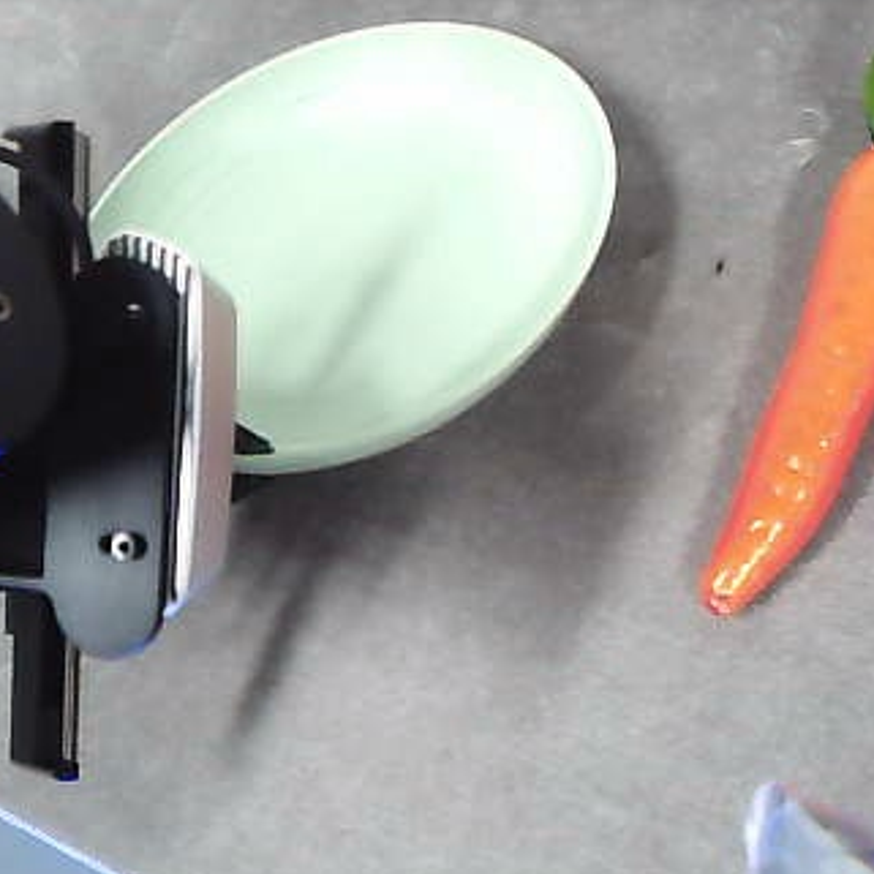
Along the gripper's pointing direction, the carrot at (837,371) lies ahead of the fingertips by 21.6 centimeters.
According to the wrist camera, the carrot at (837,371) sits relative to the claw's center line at 0.5 centimeters up.
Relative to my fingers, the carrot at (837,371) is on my right.
